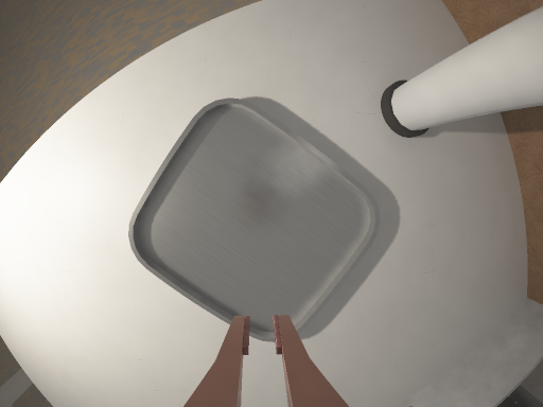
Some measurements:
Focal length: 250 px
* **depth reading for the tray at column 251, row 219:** 13 in
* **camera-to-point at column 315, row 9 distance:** 13 in
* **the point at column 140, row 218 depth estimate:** 13 in
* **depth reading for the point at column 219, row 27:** 12 in
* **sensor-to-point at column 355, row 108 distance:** 13 in
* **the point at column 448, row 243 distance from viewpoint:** 14 in
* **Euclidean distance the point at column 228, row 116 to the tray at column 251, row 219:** 6 in
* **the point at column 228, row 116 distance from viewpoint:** 13 in
